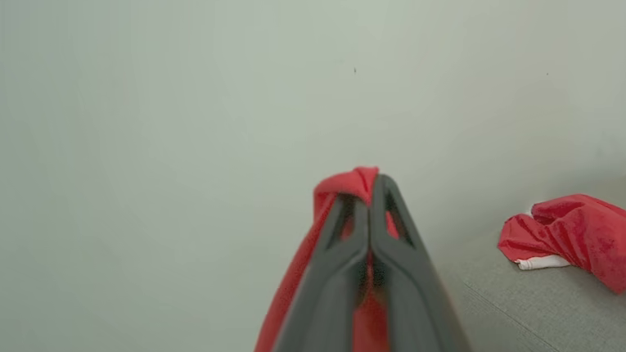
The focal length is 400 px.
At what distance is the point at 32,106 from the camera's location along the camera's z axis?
515mm

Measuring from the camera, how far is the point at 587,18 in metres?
0.932

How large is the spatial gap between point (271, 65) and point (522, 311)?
50.6 cm

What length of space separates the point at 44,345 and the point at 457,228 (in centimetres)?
82.6

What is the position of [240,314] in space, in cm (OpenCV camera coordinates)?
(-13.0, 25.2, 75.5)

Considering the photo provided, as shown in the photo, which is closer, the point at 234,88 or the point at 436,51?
the point at 234,88

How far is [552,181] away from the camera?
1095mm

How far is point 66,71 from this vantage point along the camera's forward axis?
51.8 cm

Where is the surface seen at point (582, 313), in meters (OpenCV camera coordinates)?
(0.340, 0.176, 0.472)

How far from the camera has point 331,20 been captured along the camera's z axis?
2.111ft

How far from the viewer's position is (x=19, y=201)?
542 mm

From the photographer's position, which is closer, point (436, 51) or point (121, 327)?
point (121, 327)

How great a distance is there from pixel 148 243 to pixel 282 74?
0.330 meters

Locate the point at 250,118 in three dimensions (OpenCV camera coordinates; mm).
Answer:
(-96, -91, 639)

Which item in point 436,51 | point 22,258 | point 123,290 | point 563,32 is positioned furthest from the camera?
point 563,32

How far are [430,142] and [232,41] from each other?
1.481 feet

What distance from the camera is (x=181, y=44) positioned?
0.563 metres

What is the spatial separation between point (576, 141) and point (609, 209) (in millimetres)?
687

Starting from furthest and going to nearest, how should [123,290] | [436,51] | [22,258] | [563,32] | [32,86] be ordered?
[563,32], [436,51], [123,290], [22,258], [32,86]

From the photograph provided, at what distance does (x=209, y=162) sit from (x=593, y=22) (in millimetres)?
1030

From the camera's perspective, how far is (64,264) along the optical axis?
1.946ft

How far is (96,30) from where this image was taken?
515 mm

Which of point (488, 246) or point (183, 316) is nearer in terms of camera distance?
point (488, 246)
